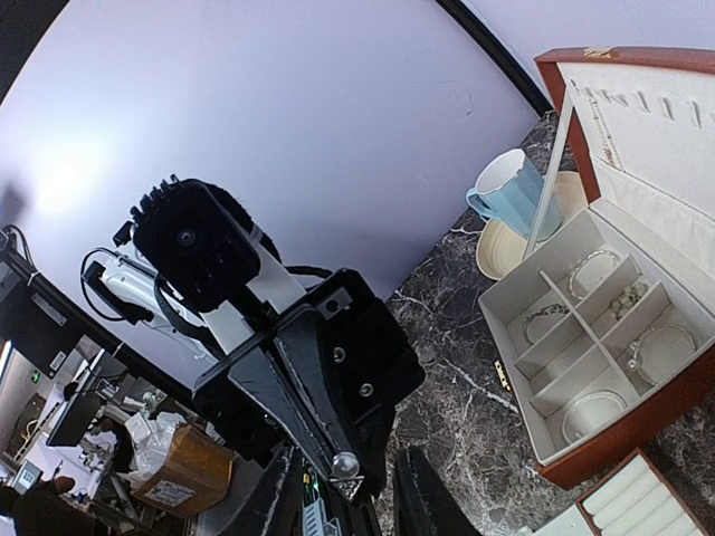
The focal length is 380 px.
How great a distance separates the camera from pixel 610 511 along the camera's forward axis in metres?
0.188

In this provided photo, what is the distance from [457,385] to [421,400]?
5.8 cm

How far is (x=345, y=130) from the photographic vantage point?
69.7cm

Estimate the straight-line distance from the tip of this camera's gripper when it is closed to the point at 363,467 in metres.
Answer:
0.005

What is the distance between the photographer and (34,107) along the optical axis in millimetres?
557

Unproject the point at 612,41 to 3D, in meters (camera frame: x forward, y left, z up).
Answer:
(0.428, -0.418, 0.357)

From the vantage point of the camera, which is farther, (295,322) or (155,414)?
(155,414)

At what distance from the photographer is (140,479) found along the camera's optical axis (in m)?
0.670

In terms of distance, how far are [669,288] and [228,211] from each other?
33.4cm

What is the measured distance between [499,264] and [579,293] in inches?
6.32

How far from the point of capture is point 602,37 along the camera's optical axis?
43.8cm

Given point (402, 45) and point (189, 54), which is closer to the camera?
point (189, 54)

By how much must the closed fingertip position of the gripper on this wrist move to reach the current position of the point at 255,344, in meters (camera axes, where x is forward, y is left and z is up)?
(0.069, 0.041, 0.019)

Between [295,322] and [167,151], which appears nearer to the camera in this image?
[295,322]

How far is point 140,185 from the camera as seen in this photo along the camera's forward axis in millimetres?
651

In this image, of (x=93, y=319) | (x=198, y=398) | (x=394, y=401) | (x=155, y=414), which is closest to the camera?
(x=198, y=398)

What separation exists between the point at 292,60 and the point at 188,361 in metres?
0.646

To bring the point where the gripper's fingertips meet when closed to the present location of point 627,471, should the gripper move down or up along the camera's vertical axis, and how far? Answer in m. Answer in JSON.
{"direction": "down", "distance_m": 0.095}

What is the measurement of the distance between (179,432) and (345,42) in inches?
33.92

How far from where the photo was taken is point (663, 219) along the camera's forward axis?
23.7 centimetres

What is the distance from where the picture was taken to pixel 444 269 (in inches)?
25.55

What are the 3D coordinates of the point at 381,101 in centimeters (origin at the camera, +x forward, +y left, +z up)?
(69.3, -6.7, 32.5)

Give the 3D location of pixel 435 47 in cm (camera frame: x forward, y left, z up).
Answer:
(68.0, -18.0, 45.2)

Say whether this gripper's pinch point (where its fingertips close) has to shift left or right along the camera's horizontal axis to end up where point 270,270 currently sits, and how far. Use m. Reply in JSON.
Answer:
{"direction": "left", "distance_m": 0.037}

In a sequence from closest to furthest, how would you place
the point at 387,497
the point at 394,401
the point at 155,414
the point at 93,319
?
1. the point at 394,401
2. the point at 387,497
3. the point at 93,319
4. the point at 155,414

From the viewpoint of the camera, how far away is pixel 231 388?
16.0 centimetres

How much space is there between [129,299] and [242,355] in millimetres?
307
